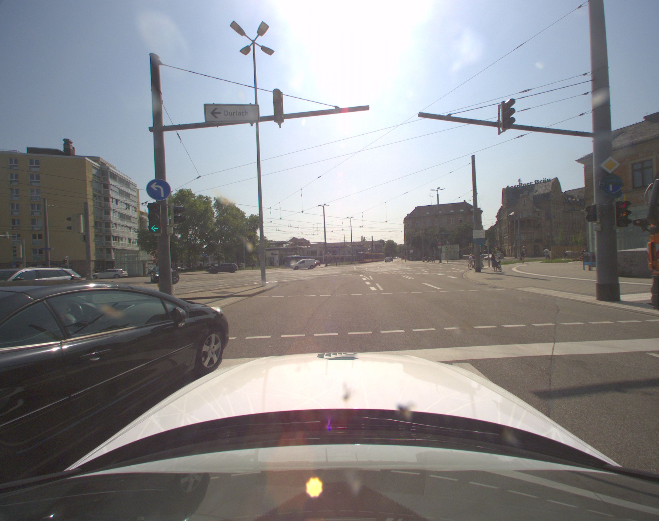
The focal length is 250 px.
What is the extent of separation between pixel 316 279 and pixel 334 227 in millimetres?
11886

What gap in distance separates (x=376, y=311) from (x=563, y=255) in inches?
1637

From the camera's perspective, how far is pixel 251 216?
79570 millimetres

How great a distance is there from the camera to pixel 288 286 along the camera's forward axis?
15.1 meters

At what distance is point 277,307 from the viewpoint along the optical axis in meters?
8.13

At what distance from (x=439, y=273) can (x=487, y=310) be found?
16.4m

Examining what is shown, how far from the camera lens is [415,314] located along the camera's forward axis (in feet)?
21.9

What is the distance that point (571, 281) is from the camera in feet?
41.2

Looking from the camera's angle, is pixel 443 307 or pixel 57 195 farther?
pixel 57 195

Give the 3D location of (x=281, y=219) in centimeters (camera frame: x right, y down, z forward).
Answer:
(-501, -366, 2336)

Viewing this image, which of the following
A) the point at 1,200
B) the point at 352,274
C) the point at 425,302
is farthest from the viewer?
the point at 1,200

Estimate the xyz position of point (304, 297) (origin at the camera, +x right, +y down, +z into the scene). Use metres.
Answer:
(-1.21, 1.57, 10.28)

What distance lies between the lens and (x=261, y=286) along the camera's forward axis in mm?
13958

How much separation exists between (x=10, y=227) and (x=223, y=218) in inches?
1402

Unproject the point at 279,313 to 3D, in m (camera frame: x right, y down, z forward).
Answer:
(-1.59, 1.56, 7.14)

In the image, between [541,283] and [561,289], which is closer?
[561,289]

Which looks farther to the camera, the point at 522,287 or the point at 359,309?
the point at 522,287

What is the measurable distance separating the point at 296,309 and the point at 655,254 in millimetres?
7702

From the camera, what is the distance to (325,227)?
182 feet

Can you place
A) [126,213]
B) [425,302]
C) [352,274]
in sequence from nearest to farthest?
[425,302]
[352,274]
[126,213]

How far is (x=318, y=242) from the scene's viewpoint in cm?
5623

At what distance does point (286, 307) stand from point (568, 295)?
33.8ft

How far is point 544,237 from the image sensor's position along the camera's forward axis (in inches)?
3129
